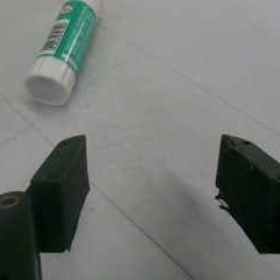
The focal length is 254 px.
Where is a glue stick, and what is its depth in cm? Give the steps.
Pixel: (65, 53)
Edge pixels: (46, 42), (84, 57)
Size in pixels = √((84 - 46)² + (57 - 42)²) = 41 px
True size ≈ 2.3 cm
Depth = focal length · true size / size in pixels = 254 · 2.3 / 41 = 14.2 cm
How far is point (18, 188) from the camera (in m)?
0.123
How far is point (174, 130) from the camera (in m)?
0.145
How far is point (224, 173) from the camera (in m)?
0.092
